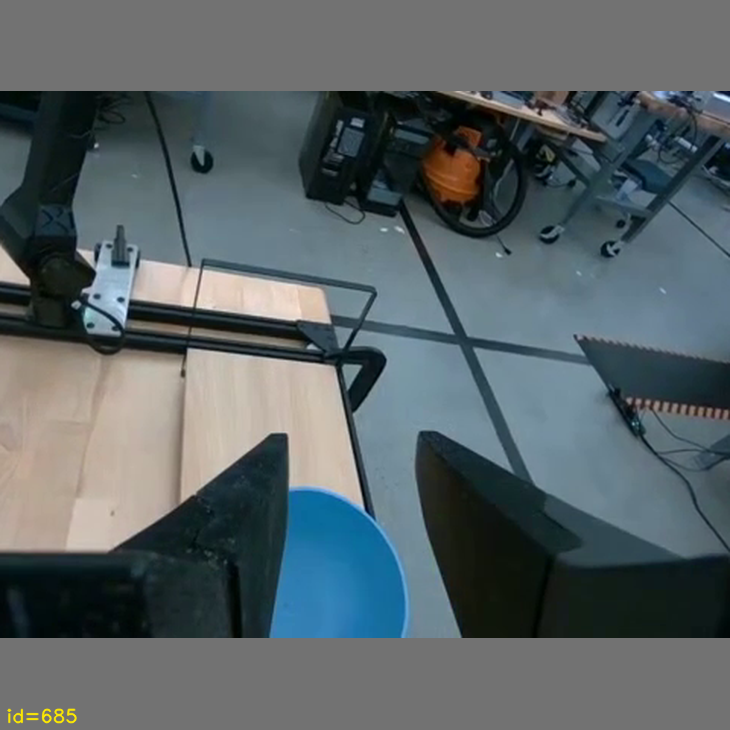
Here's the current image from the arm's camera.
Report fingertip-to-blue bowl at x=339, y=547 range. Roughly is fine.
Measured at the fingertips, my distance to the blue bowl at x=339, y=547 is 325 millimetres.
